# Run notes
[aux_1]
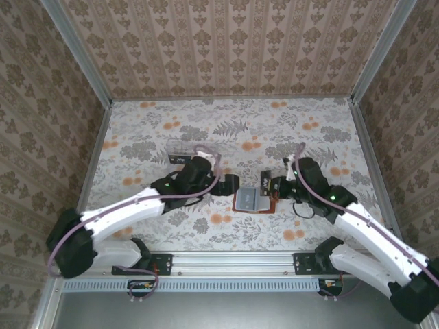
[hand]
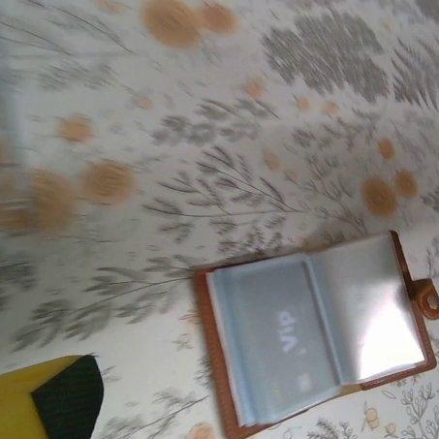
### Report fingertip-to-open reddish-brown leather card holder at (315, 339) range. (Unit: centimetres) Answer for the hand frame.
Roughly 16.1 cm

